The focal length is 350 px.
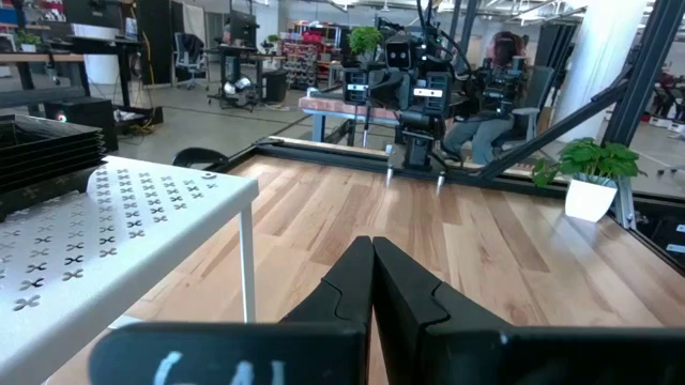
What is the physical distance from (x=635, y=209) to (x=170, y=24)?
4.180 m

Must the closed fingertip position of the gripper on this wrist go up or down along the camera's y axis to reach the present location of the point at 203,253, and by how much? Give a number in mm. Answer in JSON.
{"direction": "down", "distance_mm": 47}

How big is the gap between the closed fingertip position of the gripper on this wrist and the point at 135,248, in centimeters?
9.5

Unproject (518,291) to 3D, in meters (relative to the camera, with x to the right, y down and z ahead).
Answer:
(0.188, 0.104, 0.374)

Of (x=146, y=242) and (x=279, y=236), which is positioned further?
(x=279, y=236)

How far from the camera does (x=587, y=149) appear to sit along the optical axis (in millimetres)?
597

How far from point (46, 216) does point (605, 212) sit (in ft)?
2.308

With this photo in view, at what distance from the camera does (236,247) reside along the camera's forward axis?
0.408 metres

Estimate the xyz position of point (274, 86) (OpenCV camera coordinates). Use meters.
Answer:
(-0.761, -1.182, 3.744)

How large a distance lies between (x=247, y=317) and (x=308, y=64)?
144.75 inches

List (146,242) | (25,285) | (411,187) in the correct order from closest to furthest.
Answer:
(25,285)
(146,242)
(411,187)

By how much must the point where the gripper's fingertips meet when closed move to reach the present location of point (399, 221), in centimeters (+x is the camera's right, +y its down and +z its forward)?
(6.9, 1.9, 38.9)

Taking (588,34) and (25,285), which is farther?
(588,34)

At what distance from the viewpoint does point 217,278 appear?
35.4 cm

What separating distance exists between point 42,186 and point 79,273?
8.2cm

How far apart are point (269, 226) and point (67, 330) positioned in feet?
1.165

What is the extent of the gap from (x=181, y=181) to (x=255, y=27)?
393.6 cm

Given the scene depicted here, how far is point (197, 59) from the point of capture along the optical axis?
3.769 m

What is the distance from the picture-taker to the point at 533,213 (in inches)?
22.22

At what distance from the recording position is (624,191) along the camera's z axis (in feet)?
1.925

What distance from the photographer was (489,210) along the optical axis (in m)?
0.563

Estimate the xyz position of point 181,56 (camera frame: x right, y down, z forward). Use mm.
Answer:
(-1769, -1506, 3722)

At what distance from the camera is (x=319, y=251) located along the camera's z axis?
0.414m

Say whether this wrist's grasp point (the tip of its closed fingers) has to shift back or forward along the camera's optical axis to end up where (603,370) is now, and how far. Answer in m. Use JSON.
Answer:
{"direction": "back", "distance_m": 0.073}

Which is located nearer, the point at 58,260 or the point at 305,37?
the point at 58,260

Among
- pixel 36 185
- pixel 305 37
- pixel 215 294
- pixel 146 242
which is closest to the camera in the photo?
pixel 146 242

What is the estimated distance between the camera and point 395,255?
9.0 cm
